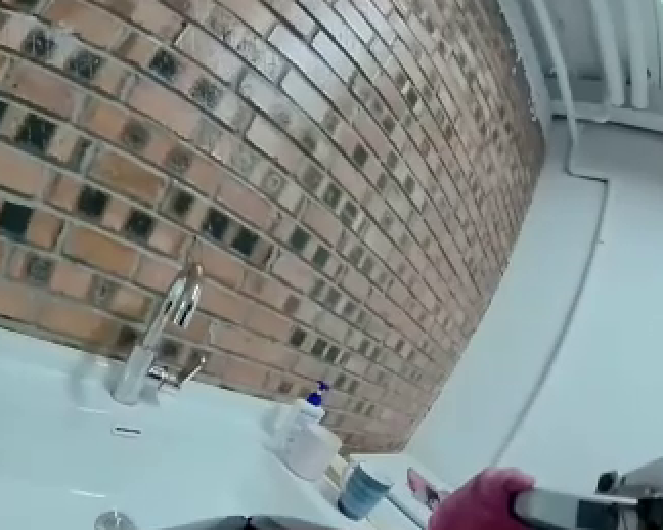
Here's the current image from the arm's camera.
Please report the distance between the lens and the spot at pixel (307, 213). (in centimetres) 64.6
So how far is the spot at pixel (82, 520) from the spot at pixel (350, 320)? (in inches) 27.7
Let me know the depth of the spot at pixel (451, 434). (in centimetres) 117.5
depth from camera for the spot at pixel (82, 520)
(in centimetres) 18.1
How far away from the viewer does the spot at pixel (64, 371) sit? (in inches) 13.2
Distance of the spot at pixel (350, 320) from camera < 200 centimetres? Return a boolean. True
